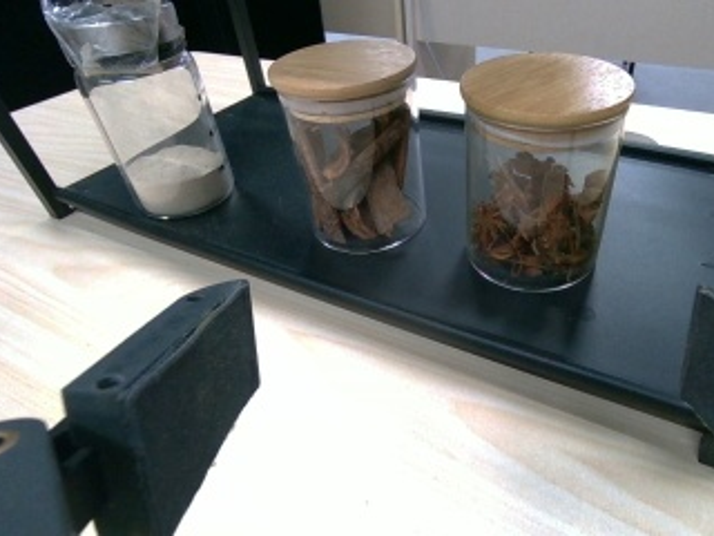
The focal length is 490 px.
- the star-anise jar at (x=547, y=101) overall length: 103 mm
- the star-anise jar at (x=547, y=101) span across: 60 mm
